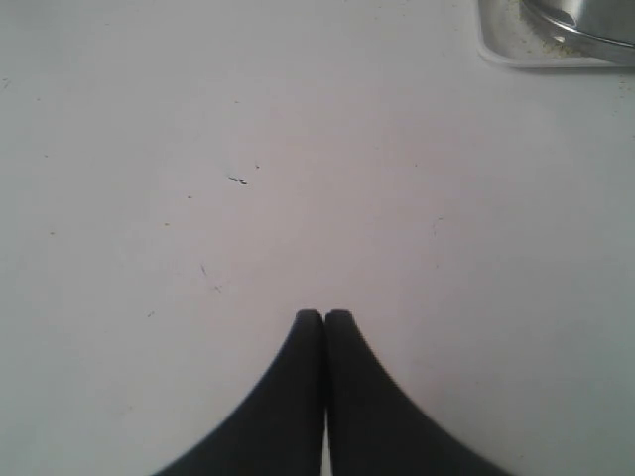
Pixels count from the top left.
less depth (the point at (551, 293) vs the sieve wall at (585, 20)): point at (551, 293)
lens-to-point at (113, 117) distance (m): 0.371
far object the point at (498, 315) vs the point at (36, 48): point at (36, 48)
distance from camera to the point at (571, 248) (m): 0.259
the point at (496, 93) z-depth (m): 0.351
the point at (498, 315) to the point at (551, 293) straight line (m): 0.030
the point at (36, 48)–the sieve wall at (585, 20) distance (m): 0.455
